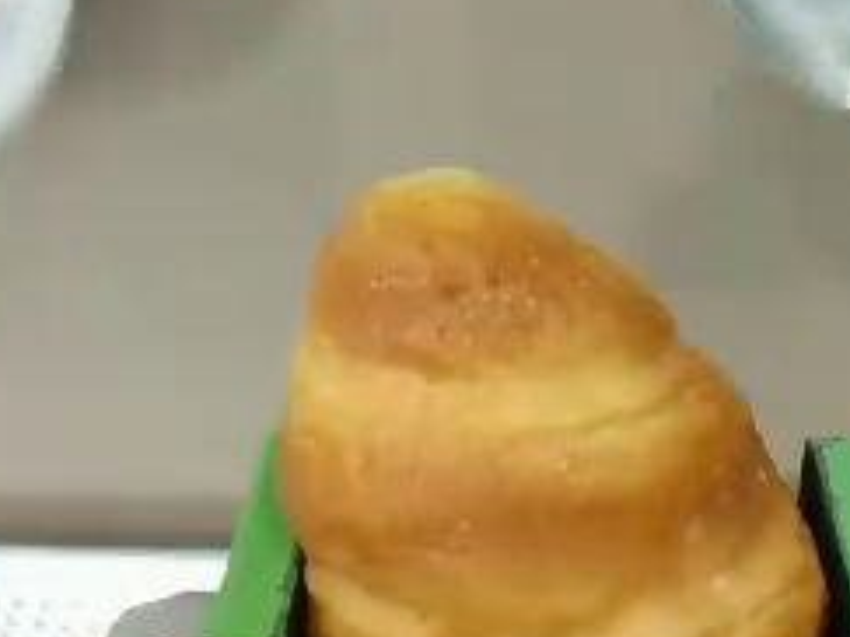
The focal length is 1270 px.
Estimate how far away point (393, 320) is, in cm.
10.8
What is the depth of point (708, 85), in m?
0.268
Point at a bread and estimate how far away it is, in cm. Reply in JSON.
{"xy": [540, 505], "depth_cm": 10.2}
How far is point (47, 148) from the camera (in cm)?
26.6
